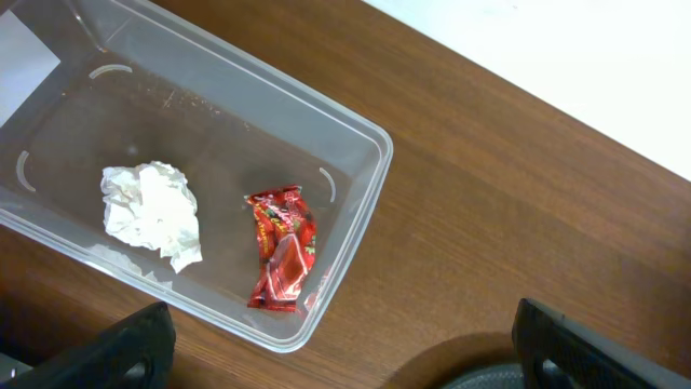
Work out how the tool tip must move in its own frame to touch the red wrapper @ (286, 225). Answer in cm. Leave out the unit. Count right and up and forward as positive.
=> [-5.5, -9.3, 20.5]
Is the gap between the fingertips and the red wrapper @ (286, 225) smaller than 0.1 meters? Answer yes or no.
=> No.
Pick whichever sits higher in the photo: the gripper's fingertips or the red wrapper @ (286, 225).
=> The red wrapper @ (286, 225).
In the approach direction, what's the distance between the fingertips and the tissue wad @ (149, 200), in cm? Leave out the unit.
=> 18.1
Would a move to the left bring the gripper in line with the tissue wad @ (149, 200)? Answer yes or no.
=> Yes.
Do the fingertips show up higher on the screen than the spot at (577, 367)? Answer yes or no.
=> Yes.
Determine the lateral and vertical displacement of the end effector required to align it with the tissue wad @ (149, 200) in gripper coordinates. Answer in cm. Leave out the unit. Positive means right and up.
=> [-16.0, -5.6]
